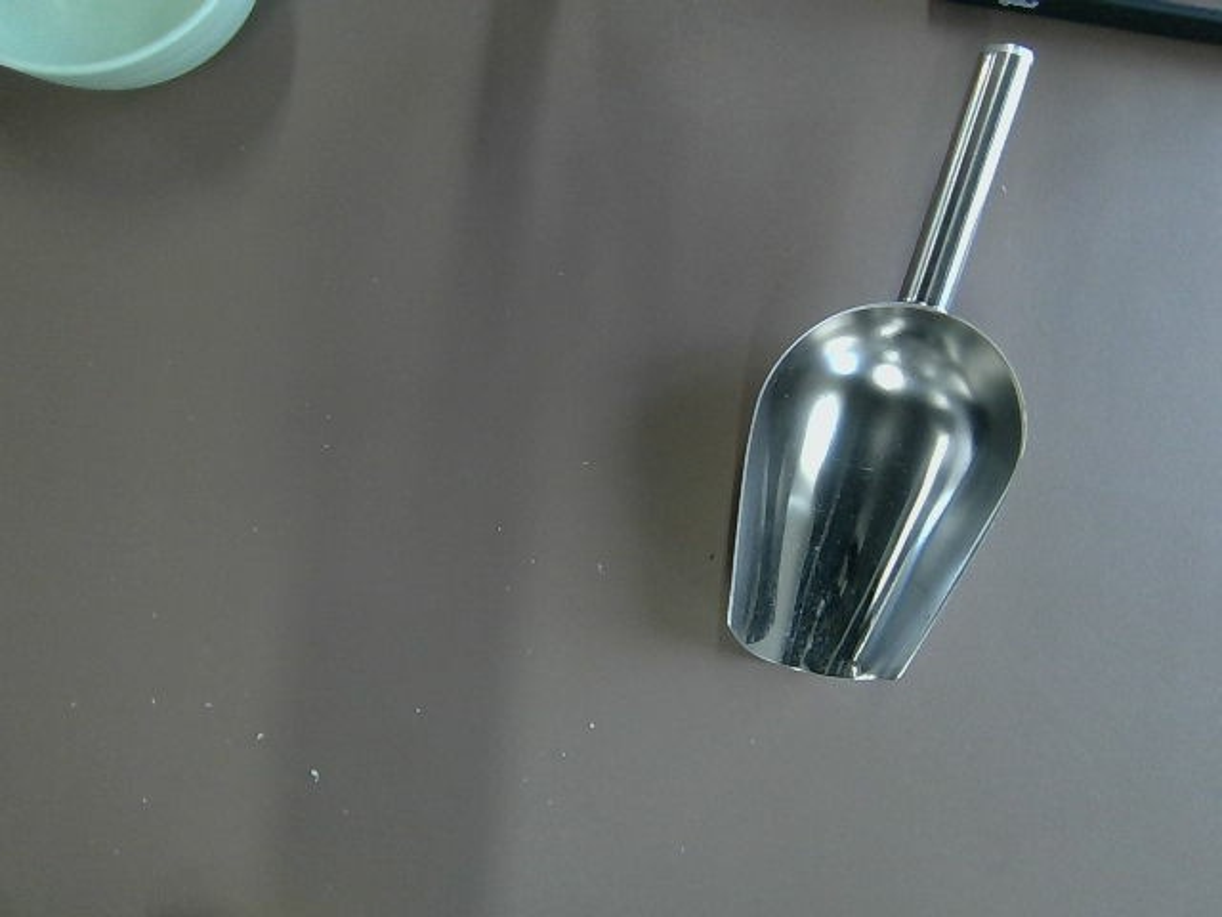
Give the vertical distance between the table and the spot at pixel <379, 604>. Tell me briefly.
The spot at pixel <379, 604> is 0.0 inches above the table.
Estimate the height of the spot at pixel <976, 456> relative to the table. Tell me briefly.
The spot at pixel <976, 456> is 1.4 inches above the table.
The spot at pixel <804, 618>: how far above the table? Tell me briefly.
Relative to the table, the height of the spot at pixel <804, 618> is 0.6 inches.
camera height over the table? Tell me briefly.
The camera is 14.1 inches above the table.
